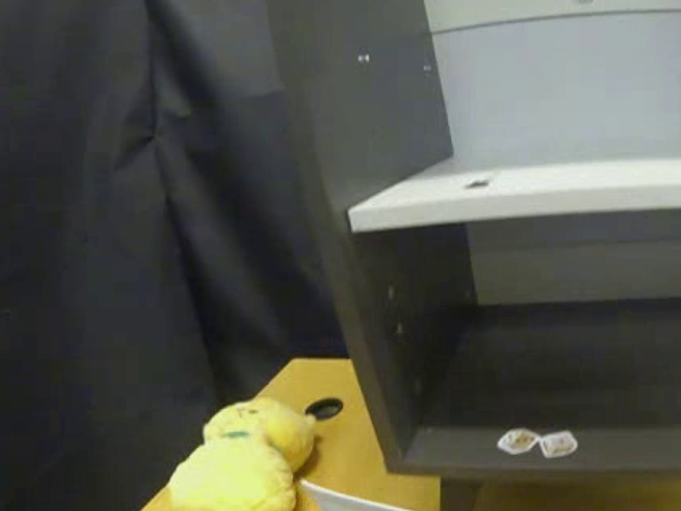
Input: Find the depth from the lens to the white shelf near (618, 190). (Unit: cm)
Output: 24.1 centimeters or so.
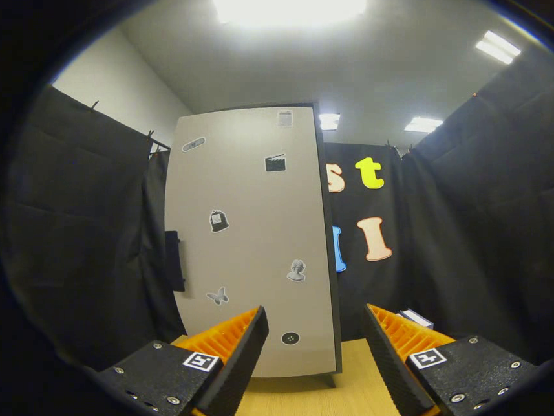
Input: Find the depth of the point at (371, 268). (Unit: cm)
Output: 102.0 centimeters or so.
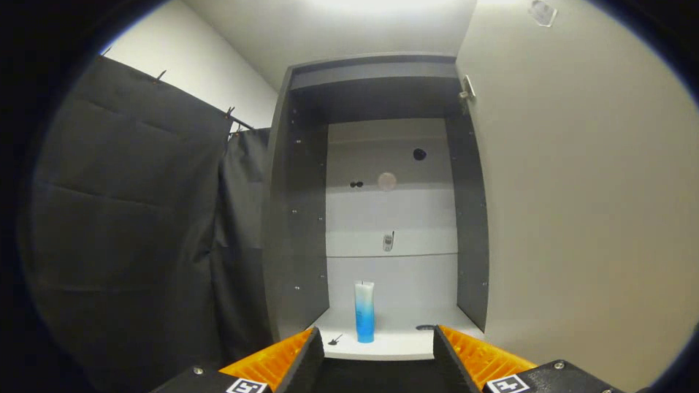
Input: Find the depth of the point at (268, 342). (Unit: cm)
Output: 75.7 centimeters or so.
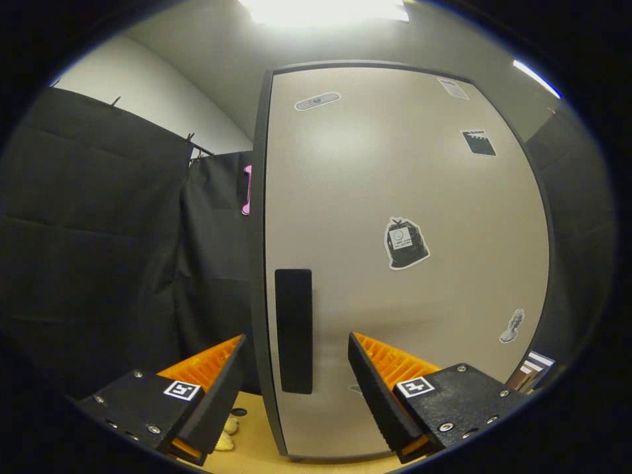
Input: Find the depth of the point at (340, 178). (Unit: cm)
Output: 20.4 centimeters or so.
